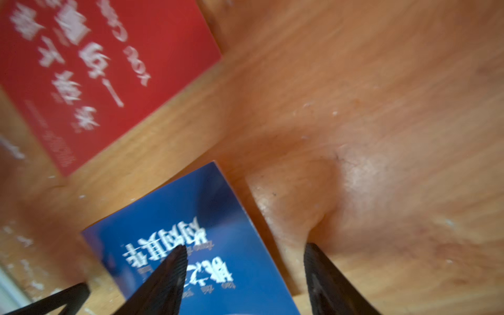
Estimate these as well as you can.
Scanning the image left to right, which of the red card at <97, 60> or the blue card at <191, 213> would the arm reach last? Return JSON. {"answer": "the blue card"}
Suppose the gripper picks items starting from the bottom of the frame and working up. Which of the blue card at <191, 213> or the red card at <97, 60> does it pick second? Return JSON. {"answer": "the red card"}
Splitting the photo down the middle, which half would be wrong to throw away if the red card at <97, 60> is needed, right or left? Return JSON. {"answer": "left"}
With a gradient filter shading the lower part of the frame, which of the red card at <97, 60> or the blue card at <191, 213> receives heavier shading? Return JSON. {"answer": "the blue card"}
